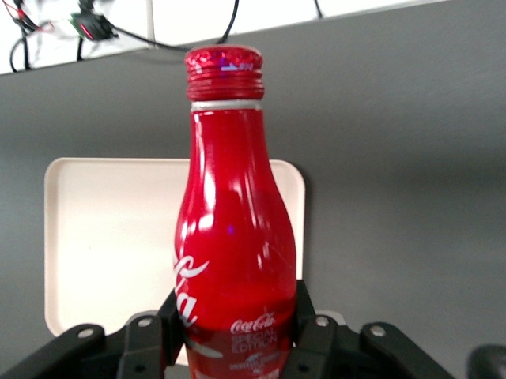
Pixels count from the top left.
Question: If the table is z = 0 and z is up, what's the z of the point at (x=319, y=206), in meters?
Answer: 0.000m

